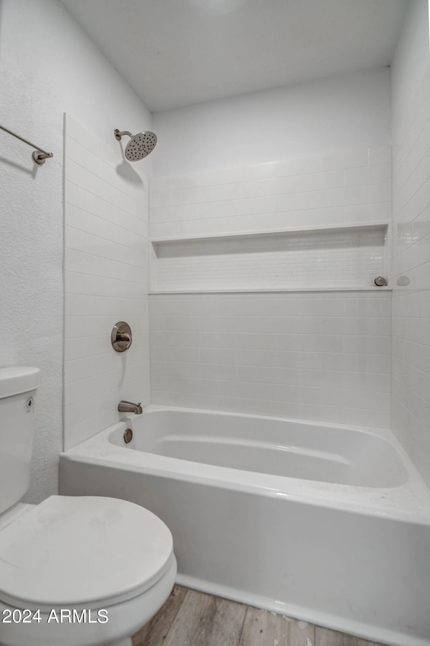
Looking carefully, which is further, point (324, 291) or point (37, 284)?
point (324, 291)

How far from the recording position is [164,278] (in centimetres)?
210

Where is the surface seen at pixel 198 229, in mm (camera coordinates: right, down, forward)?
(-110, -627, 1966)

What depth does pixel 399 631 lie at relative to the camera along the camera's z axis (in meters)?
0.96

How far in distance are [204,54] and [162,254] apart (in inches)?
44.8

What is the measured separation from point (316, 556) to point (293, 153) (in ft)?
6.60

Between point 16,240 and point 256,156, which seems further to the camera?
point 256,156

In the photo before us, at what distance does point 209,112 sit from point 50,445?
2165 mm

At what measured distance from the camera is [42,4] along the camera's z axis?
4.09 feet

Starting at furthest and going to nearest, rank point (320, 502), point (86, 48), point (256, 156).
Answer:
1. point (256, 156)
2. point (86, 48)
3. point (320, 502)

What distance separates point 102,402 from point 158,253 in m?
1.09

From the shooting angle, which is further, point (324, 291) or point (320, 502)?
point (324, 291)

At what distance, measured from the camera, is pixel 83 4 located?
1.34 m

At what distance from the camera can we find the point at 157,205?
2.06 metres

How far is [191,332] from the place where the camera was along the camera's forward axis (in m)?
1.99

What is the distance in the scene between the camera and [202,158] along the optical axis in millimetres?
1978

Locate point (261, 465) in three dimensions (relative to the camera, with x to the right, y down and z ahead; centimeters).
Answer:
(28, 86, 177)

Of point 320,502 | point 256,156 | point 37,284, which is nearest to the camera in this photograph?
point 320,502

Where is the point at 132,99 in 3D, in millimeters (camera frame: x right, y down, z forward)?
(-522, -1406, 1850)

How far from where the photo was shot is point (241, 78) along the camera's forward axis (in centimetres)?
175

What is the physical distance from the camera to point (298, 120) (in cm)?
179

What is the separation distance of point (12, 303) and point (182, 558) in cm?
121

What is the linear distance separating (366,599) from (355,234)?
1.65m
